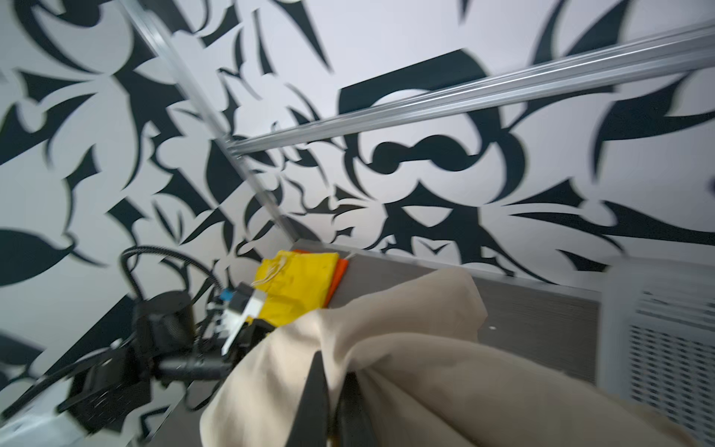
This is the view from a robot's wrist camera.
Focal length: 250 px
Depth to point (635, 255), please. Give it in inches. 16.8 inches
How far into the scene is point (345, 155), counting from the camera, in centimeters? 62.2 centimeters
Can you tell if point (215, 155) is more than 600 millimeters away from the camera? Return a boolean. true
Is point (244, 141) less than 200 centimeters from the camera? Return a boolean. true
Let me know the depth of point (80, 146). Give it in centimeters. 57.8 centimeters
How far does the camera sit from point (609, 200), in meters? 0.397 meters
